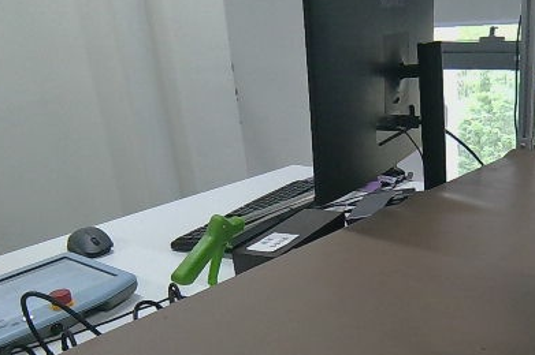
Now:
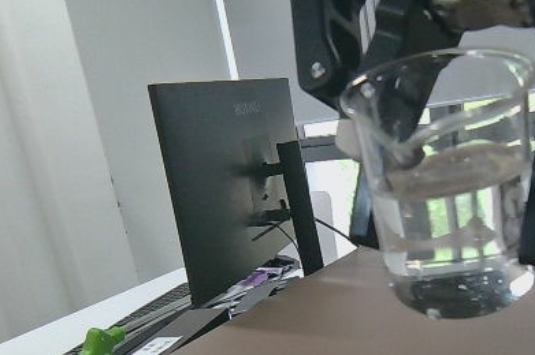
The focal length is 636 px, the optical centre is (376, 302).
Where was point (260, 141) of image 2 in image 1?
[400, 38]
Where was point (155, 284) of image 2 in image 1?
[269, 178]
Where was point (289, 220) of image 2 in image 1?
[417, 128]
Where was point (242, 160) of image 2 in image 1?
[381, 57]
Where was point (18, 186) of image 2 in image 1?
[142, 63]
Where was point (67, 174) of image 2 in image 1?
[190, 55]
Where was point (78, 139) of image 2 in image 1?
[204, 21]
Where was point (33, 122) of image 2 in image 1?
out of view
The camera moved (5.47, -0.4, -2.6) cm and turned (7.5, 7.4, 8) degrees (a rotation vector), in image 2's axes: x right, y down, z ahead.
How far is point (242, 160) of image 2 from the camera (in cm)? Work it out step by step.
Match in image 1: (381, 57)
Lens distortion: small
Without the rotation = (381, 57) rotated by (-7.5, -7.4, -8) degrees = (272, 154)
Parallax in x = 272 - 242 = 30 px
Pixels from centre = 272 - 376 = -104 px
Depth = (focal length * move right - pixels from centre * move ahead) / parallax = (636 * 5.47 - (-104) * (-2.6)) / 30 = (3478.92 - 270.4) / 30 = 3208.52 / 30 = 107.0 cm
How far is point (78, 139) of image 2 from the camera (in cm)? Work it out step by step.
Match in image 1: (204, 21)
Lens distortion: small
Without the rotation = (204, 21) rotated by (-7.5, -7.4, -8) degrees = (90, 137)
Parallax in x = 90 - 78 = 12 px
Pixels from centre = 90 - 376 = -286 px
Depth = (focal length * move right - pixels from centre * move ahead) / parallax = (636 * 5.47 - (-286) * (-2.6)) / 12 = (3478.92 - 743.6) / 12 = 2735.32 / 12 = 227.9 cm
